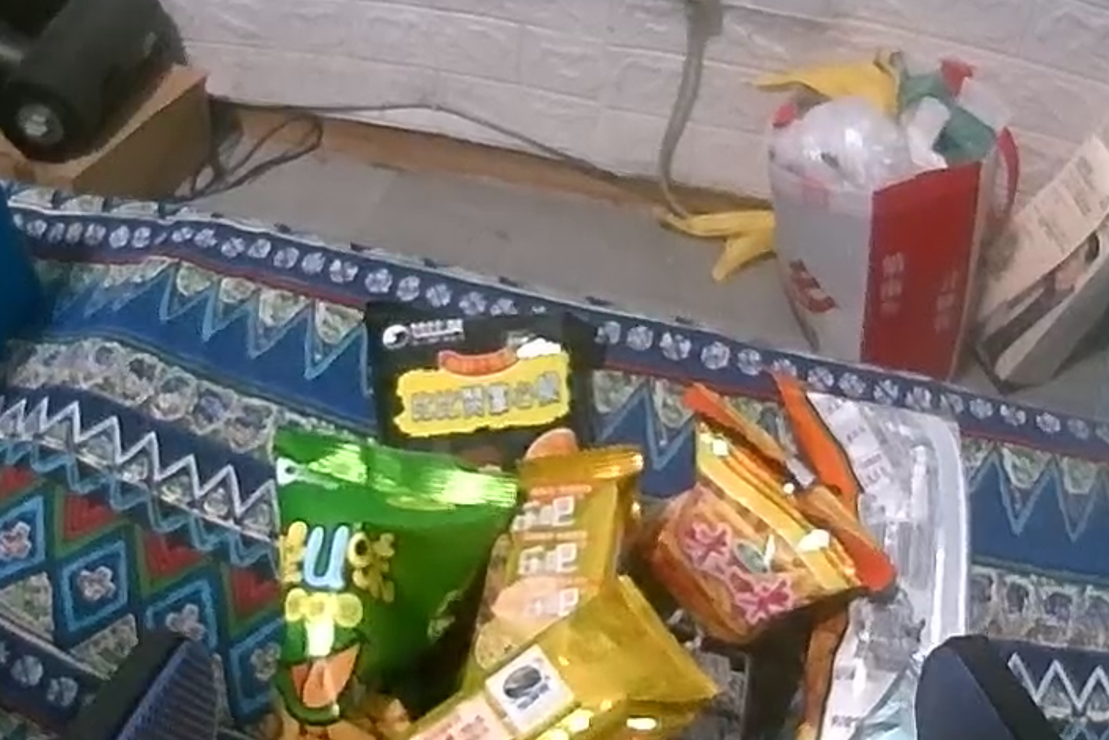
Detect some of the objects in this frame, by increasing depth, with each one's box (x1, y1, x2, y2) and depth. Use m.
green snack bag: [275, 426, 520, 727], 0.283 m
orange snack bag: [471, 446, 644, 671], 0.291 m
black snack bag: [368, 305, 592, 467], 0.351 m
yellow rubber glove: [754, 52, 902, 118], 0.760 m
yellow rubber glove: [660, 207, 776, 283], 0.984 m

